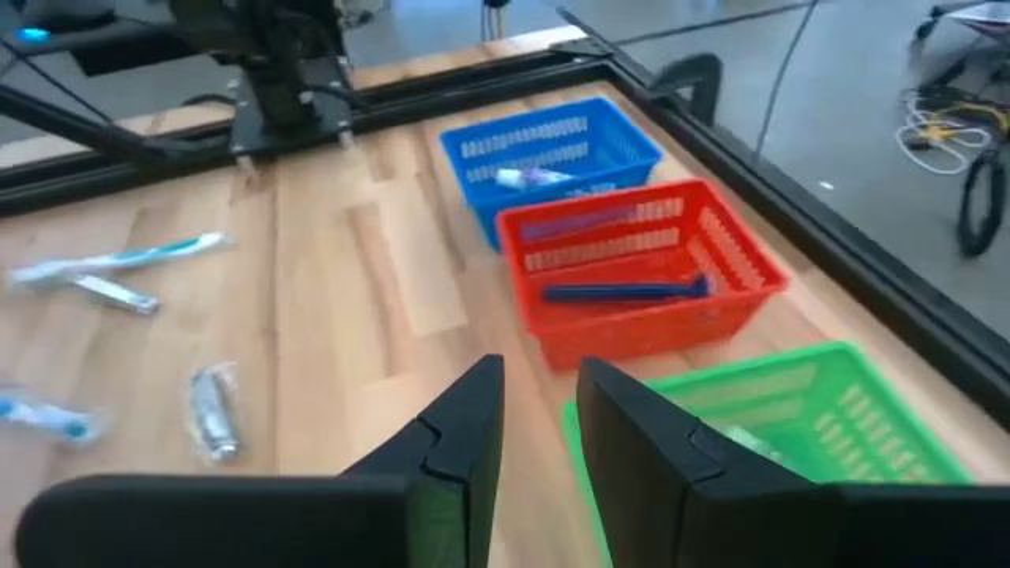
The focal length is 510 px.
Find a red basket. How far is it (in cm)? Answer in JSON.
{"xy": [655, 259], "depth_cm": 38.2}
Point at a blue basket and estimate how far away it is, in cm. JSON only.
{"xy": [543, 150], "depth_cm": 47.0}
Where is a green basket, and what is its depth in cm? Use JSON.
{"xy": [789, 418], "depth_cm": 28.1}
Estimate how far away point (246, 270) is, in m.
0.421
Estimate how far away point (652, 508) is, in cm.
6.7
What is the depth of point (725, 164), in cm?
44.0
